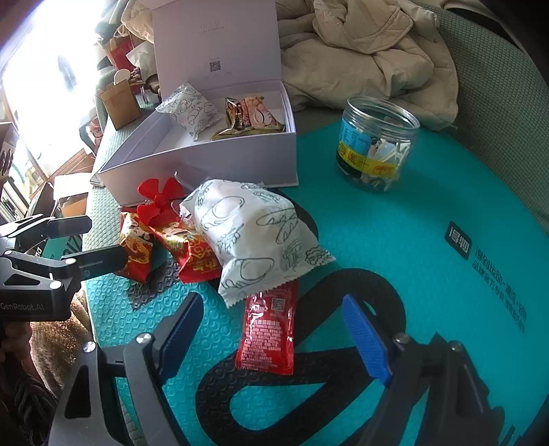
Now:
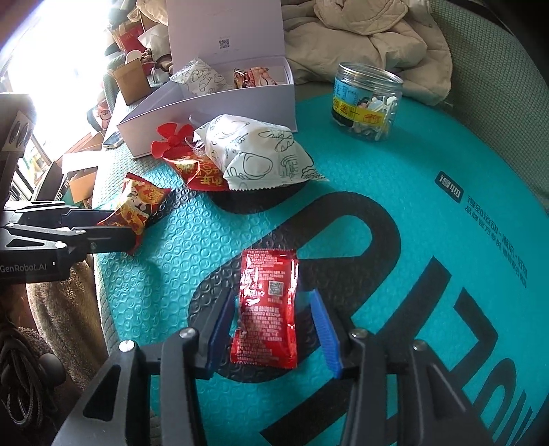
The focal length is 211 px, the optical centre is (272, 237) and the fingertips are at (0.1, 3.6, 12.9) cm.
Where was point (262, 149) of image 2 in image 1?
[261, 245]
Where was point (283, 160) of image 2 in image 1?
[285, 252]
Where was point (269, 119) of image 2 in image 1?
[266, 174]
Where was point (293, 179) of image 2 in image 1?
[297, 269]
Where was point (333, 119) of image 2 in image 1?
[338, 165]
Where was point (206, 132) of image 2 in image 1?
[194, 206]
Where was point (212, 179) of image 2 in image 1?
[205, 263]
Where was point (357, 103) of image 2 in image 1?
[367, 150]
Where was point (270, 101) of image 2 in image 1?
[268, 152]
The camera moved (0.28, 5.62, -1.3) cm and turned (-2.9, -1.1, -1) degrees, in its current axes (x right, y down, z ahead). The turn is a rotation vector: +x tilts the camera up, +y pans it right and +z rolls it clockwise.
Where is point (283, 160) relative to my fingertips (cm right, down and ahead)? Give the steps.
Match in image 1: (285, 252)
Lens distortion: small
With the camera's turn undone = (285, 252) rotated by (2.9, 1.1, 1) degrees = (289, 242)
Disparity in y = 242 - 160 = 82 px
Pixels from centre = 242 - 237 = 5 px
Depth = (focal length × move down - pixels from centre × move ahead) / disparity = (211 × 5.62 - 5 × (-1.3)) / 82 = (1185.82 - (-6.5)) / 82 = 1192.32 / 82 = 14.5 cm
Right of the camera ≈ 0.8 cm
Down from the camera ≈ -5.6 cm
From the fingertips = (right, down, depth) - fingertips = (0.8, -5.6, 14.5) - (0.1, 3.6, 12.9) = (0.7, -9.2, 1.6) cm
Would closing now pinch that exact spot? no
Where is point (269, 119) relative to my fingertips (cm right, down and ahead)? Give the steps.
Match in image 1: (266, 174)
Lens distortion: too large to triangulate
Depth by eye ≈ 20.1 cm
Right of the camera ≈ -0.3 cm
Down from the camera ≈ -12.7 cm
From the fingertips = (right, down, depth) - fingertips = (-0.3, -12.7, 20.1) - (0.1, 3.6, 12.9) = (-0.4, -16.3, 7.2) cm
Would closing now pinch that exact spot? no
